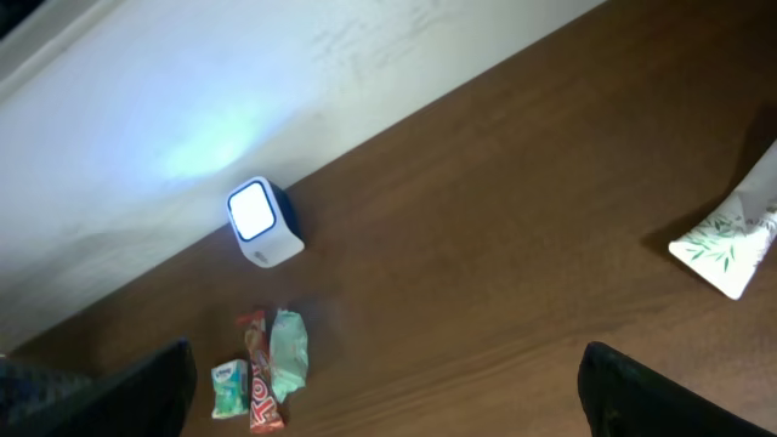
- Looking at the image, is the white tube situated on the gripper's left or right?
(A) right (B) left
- A
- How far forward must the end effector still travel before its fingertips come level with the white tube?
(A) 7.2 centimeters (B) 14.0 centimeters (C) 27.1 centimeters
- C
